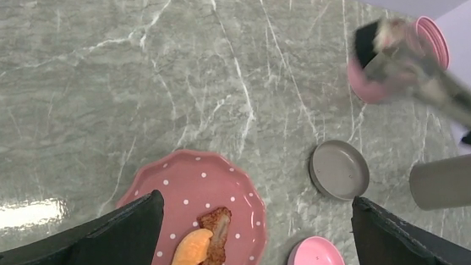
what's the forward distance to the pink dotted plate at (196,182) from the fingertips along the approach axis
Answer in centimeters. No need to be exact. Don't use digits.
seventeen centimetres
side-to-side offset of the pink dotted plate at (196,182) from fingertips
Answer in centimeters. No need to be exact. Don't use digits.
left nine centimetres
